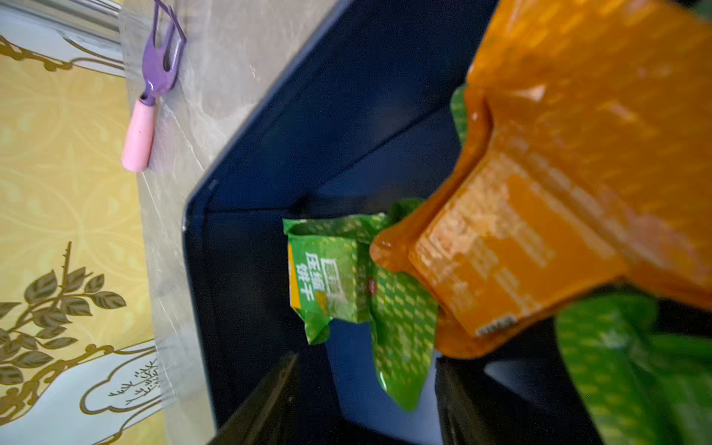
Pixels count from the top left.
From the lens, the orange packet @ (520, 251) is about 6 cm away.
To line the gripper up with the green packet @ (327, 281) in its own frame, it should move 2 cm to the left and 2 cm up.
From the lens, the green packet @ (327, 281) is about 10 cm away.
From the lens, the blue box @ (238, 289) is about 11 cm away.
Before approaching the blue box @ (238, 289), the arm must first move 6 cm to the left and 1 cm up.
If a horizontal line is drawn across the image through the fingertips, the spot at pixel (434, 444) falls below it.
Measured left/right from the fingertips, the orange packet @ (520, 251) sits 4 cm to the right.
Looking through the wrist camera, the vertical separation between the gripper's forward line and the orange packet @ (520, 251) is 6 cm up.
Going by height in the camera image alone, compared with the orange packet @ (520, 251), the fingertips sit lower.
